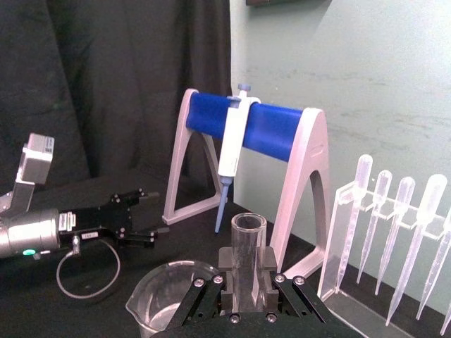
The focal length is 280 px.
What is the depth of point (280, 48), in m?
0.795
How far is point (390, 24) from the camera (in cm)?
58.4
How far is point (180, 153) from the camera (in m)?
0.555
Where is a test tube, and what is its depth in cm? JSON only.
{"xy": [248, 224], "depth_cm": 14.6}
